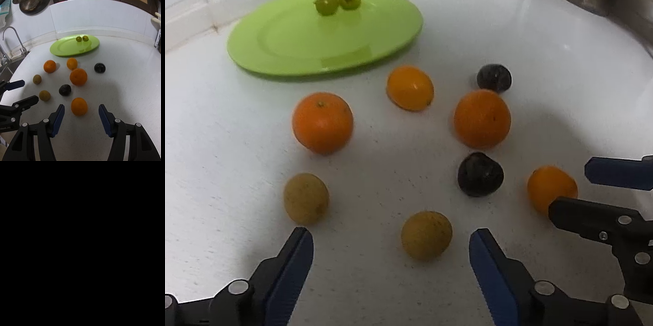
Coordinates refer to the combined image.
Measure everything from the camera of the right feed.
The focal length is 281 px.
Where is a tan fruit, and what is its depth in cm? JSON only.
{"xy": [426, 235], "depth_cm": 13.2}
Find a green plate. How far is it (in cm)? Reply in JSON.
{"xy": [285, 42], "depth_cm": 26.7}
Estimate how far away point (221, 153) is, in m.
0.183
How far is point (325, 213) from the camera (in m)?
0.160
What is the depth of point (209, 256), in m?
0.136
